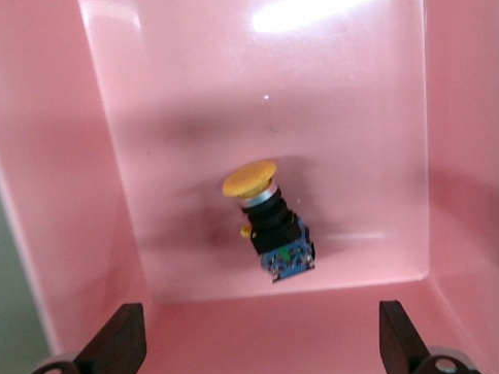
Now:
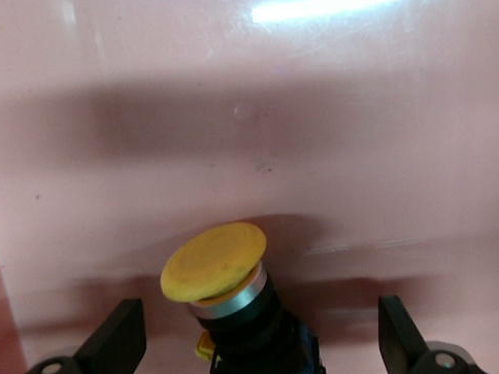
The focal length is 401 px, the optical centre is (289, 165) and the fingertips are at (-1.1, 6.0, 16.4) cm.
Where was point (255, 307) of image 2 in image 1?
[272, 200]
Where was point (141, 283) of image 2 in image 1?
[206, 201]
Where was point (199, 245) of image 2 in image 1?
[241, 172]
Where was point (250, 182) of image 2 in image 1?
[266, 138]
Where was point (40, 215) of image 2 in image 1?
[149, 164]
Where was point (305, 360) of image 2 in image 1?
[301, 232]
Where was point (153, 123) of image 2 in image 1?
[212, 110]
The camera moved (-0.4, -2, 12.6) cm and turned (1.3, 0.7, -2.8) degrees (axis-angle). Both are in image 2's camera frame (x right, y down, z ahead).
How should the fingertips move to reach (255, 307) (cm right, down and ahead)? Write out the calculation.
Same point in image 1: (272, 200)
Lens distortion: small
Corrected for the turn = (272, 200) rotated by (-1.3, -0.7, 2.8) degrees = (265, 208)
Shift in y = 208 − 307 = -99 px
Pixels from centre = 208 − 165 = 43 px
Depth = (focal length × move down − pixels from centre × move ahead) / shift = (401 × (-2) − 43 × 12.6) / (-99) = (-802 − 541.8) / (-99) = -1343.8 / (-99) = 13.6 cm
Right of the camera = (x − centre x) × depth / focal length = (255 − 289) × 13.6 / 401 = -1.2 cm
Down from the camera = (y − centre y) × depth / focal length = (307 − 165) × 13.6 / 401 = 4.8 cm
From the fingertips = (right, down, depth) − fingertips = (-1.2, 4.8, 13.6) − (-1.1, 6.0, 16.4) = (-0.1, -1.2, -2.8) cm
Between the fingers? maybe
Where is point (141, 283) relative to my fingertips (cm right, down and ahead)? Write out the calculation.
Same point in image 1: (206, 201)
Lens distortion: small
Corrected for the turn = (206, 201) rotated by (-1.3, -0.7, 2.8) degrees = (199, 206)
Shift in y = 206 − 283 = -77 px
Pixels from centre = 206 − 165 = 41 px
Depth = (focal length × move down − pixels from centre × move ahead) / shift = (401 × (-2) − 41 × 12.6) / (-77) = (-802 − 516.6) / (-77) = -1318.6 / (-77) = 17.1 cm
Right of the camera = (x − centre x) × depth / focal length = (141 − 289) × 17.1 / 401 = -6.3 cm
Down from the camera = (y − centre y) × depth / focal length = (283 − 165) × 17.1 / 401 = 5.0 cm
From the fingertips = (right, down, depth) − fingertips = (-6.3, 5.0, 17.1) − (-1.1, 6.0, 16.4) = (-5.2, -1.0, 0.7) cm
Between the fingers? no
